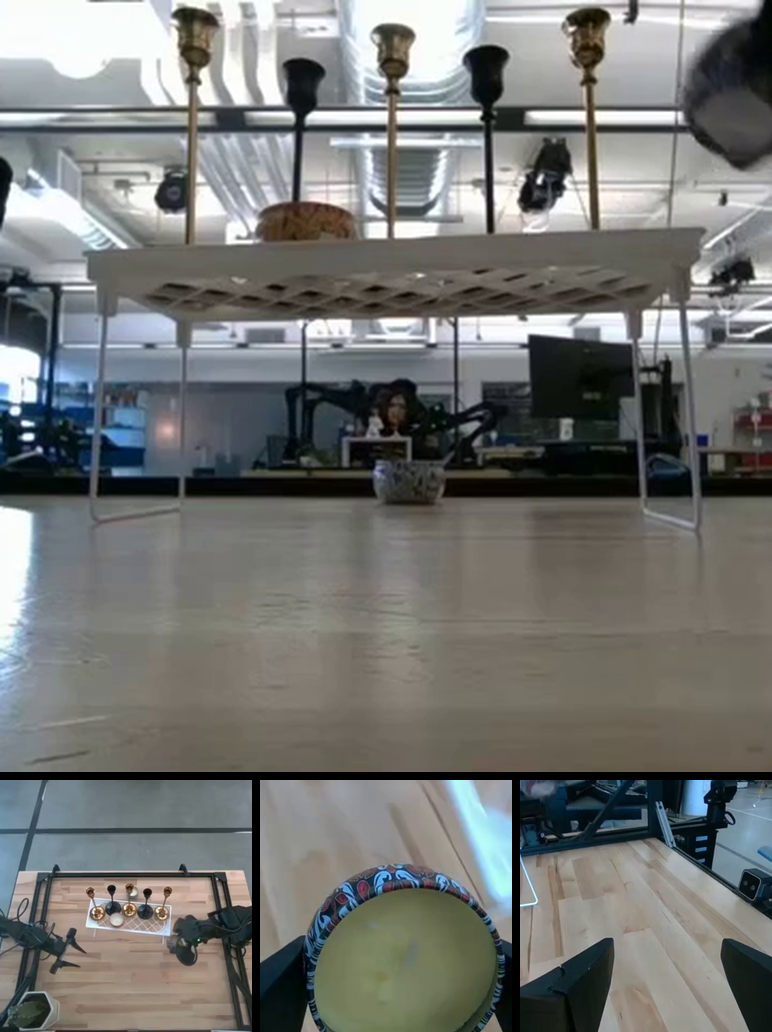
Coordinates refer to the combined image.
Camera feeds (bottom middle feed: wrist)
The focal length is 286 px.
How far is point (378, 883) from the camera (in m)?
0.079
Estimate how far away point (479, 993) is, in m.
0.094
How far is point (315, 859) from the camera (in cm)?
34.1
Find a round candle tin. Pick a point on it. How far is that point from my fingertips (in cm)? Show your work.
Where the fingertips would meet: pixel (401, 952), depth ≈ 10.9 cm
Round candle tin: pixel (403, 963), depth ≈ 9.1 cm
Forward = object depth − fingertip depth = 9.1 − 10.9 = -1.8 cm
Right of the fingertips ≈ -0.1 cm
Down from the fingertips ≈ 0.1 cm
Distance = √(forward² + right² + down²) = √((-1.8)² + (-0.1)² + 0.1²) = 1.8 cm
